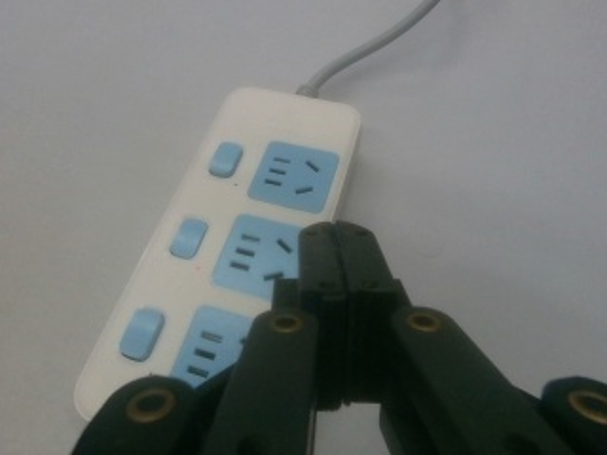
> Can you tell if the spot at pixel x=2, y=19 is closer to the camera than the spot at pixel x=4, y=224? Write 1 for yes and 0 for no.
0
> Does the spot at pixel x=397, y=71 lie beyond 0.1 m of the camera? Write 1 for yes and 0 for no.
1
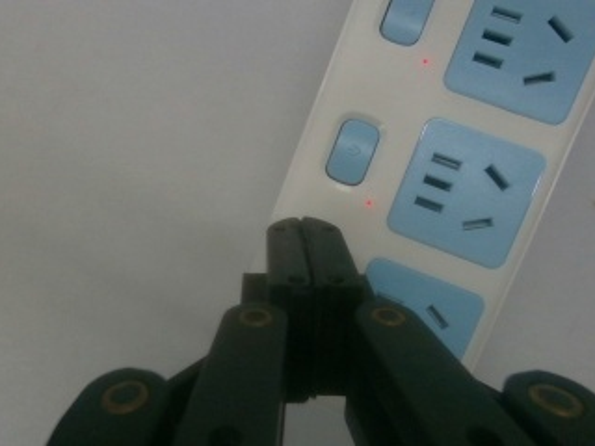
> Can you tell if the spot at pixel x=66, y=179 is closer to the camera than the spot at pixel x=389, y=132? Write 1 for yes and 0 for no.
0
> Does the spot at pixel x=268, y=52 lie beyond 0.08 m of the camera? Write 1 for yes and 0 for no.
1
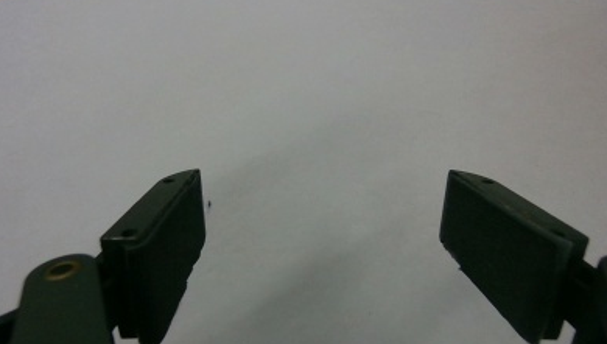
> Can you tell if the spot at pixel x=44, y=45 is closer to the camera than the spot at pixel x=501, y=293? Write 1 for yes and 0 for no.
0
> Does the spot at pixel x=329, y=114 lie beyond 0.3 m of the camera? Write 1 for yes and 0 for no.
0
